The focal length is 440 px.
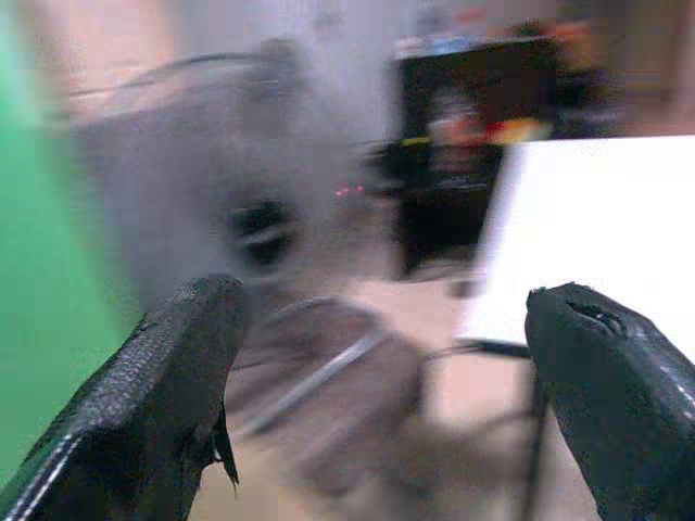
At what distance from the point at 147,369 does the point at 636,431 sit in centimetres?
7.2

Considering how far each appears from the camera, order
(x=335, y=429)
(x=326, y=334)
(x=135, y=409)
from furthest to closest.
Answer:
(x=326, y=334) > (x=335, y=429) > (x=135, y=409)

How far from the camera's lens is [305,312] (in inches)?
33.44

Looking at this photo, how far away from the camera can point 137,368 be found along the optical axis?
0.063m

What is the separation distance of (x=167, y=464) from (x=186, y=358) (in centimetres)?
1.5

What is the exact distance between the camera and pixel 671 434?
0.061 metres

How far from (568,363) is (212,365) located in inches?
2.57

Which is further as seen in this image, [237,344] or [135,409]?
[237,344]

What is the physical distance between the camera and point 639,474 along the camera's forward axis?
66 mm

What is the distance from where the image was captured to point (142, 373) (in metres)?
0.062

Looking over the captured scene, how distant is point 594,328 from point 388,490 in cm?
96.8

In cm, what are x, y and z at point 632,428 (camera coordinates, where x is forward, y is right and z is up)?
(6.6, 4.2, -2.5)

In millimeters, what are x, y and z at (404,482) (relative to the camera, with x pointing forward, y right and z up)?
(942, 113, -469)

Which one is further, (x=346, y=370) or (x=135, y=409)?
(x=346, y=370)

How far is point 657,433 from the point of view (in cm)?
6.2

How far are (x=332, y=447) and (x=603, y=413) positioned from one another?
0.603 meters

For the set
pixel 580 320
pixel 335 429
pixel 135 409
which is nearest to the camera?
pixel 135 409

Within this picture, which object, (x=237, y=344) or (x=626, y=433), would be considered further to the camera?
(x=237, y=344)

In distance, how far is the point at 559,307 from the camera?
0.087 m

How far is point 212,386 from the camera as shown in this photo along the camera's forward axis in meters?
0.080

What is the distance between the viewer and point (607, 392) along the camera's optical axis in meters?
0.071

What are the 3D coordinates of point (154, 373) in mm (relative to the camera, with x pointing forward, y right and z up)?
(62, -28, -16)

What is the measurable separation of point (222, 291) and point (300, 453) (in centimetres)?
58.7
